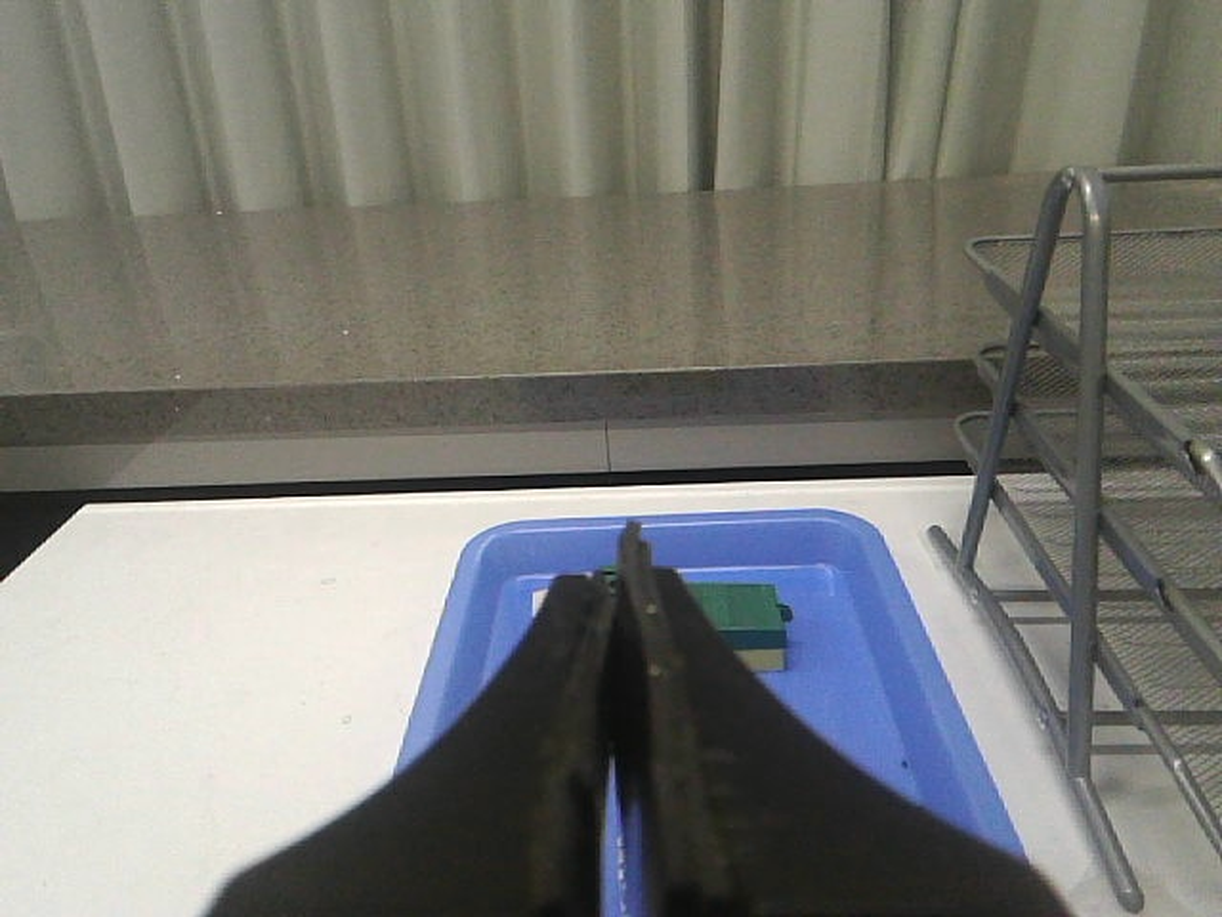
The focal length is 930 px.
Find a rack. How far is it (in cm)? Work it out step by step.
Pixel: (1096, 447)
Endpoints: (1075, 169), (1075, 797)
Apparent span = 797 - 169 = 628 px
Physical span ~ 27.3 cm
Distance from the camera = focal length * physical span / apparent span = 930 * 27.3 / 628 = 40.4 cm
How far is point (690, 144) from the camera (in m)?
1.26
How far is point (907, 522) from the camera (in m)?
0.66
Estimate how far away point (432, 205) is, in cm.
130.2
